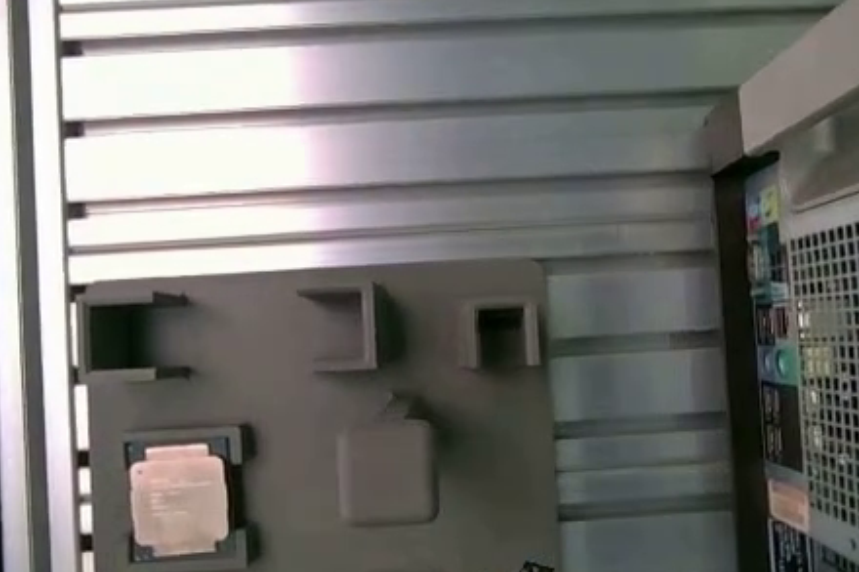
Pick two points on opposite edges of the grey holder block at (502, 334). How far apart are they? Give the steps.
Actual size: about 3.4 cm
Endpoints: (459, 334), (539, 334)
Apparent size = 539 - 459 = 80 px
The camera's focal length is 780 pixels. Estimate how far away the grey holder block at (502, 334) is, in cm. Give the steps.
Distance from the camera = focal length * actual size / apparent size = 780 * 3.4 / 80 = 33.1 cm
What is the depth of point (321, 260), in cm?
37.5
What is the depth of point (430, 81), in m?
0.38
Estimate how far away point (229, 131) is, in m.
0.38
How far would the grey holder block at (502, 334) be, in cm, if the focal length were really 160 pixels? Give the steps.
Distance from the camera = focal length * actual size / apparent size = 160 * 3.4 / 80 = 6.8 cm
